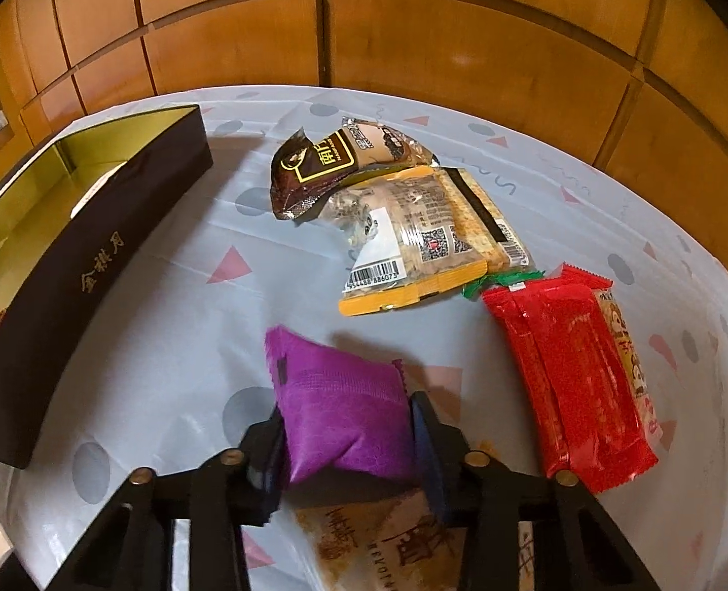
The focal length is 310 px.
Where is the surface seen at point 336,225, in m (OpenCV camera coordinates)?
(-0.016, -0.042, 0.184)

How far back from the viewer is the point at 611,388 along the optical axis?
10.7cm

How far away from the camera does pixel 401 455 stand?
0.297 feet

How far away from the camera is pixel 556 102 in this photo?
0.891 feet

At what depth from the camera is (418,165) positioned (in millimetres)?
199

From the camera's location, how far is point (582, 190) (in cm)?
24.8

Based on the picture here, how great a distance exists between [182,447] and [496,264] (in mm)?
178

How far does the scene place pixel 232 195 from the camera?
200mm

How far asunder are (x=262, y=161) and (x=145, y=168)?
0.324ft

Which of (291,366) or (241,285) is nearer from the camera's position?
(291,366)

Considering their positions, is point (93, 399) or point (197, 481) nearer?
point (197, 481)

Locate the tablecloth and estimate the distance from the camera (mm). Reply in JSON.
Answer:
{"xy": [162, 318], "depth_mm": 142}

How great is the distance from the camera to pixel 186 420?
11.3 centimetres

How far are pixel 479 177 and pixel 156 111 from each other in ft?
0.921

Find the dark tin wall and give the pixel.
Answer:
(76, 287)

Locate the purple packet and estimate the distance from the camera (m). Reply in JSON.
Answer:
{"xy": [340, 409], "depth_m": 0.088}

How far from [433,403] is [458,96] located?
0.369m

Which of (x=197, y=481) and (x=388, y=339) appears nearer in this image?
(x=197, y=481)

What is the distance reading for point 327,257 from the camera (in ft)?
0.561

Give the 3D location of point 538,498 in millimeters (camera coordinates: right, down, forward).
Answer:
(46, 52, 59)
